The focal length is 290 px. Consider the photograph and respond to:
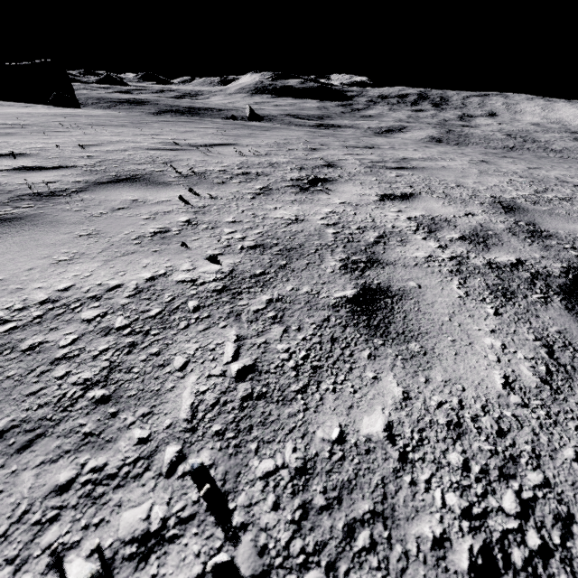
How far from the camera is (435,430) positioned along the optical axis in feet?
2.71

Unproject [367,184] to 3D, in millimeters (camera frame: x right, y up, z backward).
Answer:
(1002, 1338, -3707)

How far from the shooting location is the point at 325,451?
2.50 ft

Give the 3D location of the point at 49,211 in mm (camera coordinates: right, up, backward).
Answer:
(-1808, 582, -2180)

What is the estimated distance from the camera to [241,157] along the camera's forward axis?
493 cm

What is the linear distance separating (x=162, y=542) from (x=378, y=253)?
167cm

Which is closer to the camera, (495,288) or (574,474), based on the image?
(574,474)

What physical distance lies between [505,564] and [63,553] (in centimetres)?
89

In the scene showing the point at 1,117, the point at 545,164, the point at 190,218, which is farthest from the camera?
the point at 1,117

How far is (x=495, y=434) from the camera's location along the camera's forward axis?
0.82 m

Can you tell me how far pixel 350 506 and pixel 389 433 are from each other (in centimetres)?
22

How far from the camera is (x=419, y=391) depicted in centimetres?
94

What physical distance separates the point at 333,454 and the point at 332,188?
314cm

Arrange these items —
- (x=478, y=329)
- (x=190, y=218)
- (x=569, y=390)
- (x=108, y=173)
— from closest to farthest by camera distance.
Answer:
(x=569, y=390) < (x=478, y=329) < (x=190, y=218) < (x=108, y=173)

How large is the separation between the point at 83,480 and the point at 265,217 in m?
1.98

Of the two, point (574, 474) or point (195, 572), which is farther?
point (574, 474)

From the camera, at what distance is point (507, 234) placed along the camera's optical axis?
90.1 inches

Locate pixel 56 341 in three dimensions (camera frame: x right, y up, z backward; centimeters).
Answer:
(-83, -19, -104)

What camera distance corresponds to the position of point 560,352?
3.67 ft

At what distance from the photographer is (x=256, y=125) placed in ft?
49.3

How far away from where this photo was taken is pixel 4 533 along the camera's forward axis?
592 mm

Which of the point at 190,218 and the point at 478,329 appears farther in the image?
the point at 190,218

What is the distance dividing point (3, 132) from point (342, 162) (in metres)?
7.26
